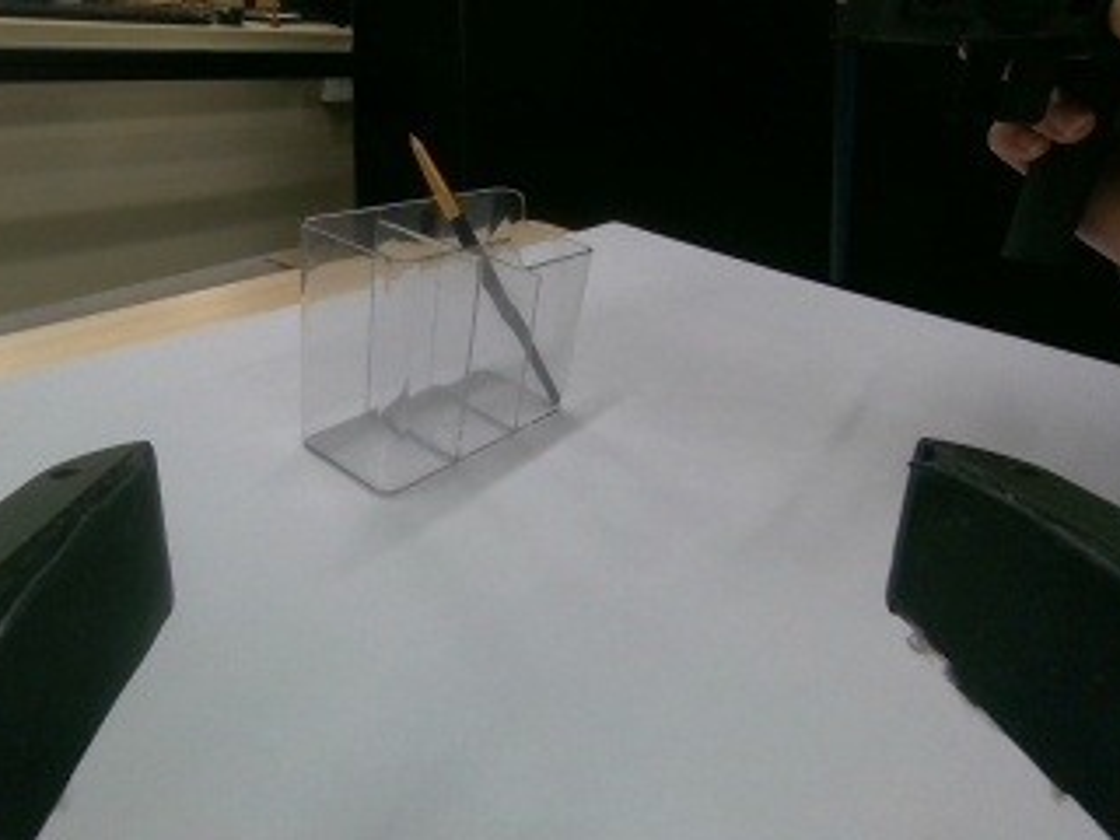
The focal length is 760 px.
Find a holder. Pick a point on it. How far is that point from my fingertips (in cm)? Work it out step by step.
Where the fingertips would meet: pixel (517, 470), depth: about 11.4 cm
Holder: pixel (411, 351), depth: about 28.1 cm
Ahead = object depth - fingertip depth = 28.1 - 11.4 = 16.7 cm
Right of the fingertips: about -2.5 cm
Down from the fingertips: about -3.3 cm
Distance = sqrt(ahead^2 + right^2 + down^2) = sqrt(16.7^2 + (-2.5)^2 + (-3.3)^2) = 17.2 cm
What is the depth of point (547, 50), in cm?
142.1
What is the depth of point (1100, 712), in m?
0.072
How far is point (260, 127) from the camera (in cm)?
174.9
